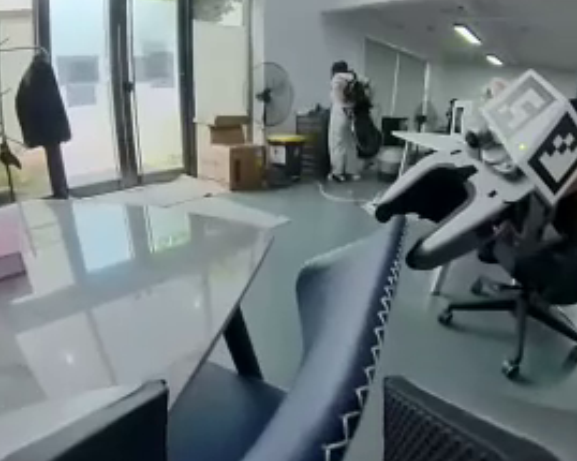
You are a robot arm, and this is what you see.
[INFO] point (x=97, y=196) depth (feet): 11
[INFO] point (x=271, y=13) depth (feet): 12
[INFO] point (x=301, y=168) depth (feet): 14
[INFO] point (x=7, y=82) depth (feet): 7
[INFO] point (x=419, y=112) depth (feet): 24
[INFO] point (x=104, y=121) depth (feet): 10
